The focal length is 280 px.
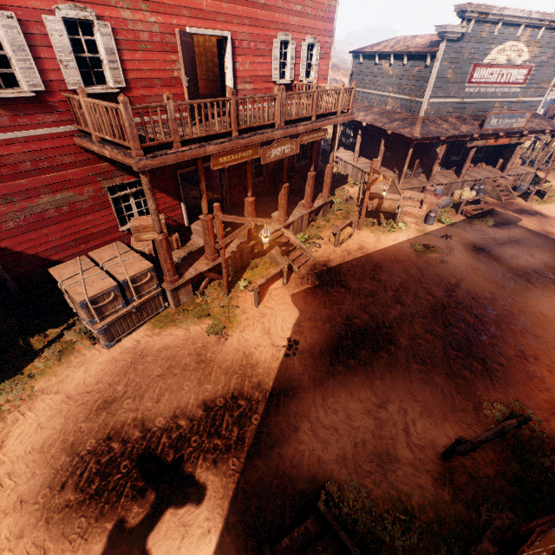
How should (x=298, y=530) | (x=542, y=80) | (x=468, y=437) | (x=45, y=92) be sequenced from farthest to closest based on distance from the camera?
1. (x=542, y=80)
2. (x=45, y=92)
3. (x=468, y=437)
4. (x=298, y=530)

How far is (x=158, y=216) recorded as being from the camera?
24.4 ft

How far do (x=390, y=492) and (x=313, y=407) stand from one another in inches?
84.9

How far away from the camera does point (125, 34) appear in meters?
7.49

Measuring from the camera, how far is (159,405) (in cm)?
670

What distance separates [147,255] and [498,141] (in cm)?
2021

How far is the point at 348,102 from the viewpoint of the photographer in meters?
11.7

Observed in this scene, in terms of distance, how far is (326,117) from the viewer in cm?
1088

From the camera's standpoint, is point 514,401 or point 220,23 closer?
point 514,401

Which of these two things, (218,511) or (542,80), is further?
(542,80)

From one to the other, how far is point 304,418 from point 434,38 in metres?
20.6

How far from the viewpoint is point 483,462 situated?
593 cm

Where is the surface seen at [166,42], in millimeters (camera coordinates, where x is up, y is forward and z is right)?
(7053, 8312, -3312)

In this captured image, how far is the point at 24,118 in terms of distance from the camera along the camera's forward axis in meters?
6.67

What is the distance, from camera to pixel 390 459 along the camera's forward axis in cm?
595

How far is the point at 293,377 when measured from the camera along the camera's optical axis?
7387mm

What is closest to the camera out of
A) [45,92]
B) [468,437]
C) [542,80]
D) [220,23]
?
[468,437]

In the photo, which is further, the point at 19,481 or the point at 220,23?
the point at 220,23

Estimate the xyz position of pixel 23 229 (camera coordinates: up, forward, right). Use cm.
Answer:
(131, 753, -688)

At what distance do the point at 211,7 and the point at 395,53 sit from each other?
12646mm

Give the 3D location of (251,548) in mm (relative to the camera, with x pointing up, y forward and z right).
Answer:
(-4684, 4797, -457)

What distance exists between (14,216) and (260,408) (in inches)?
317

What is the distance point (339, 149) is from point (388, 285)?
15.9 m
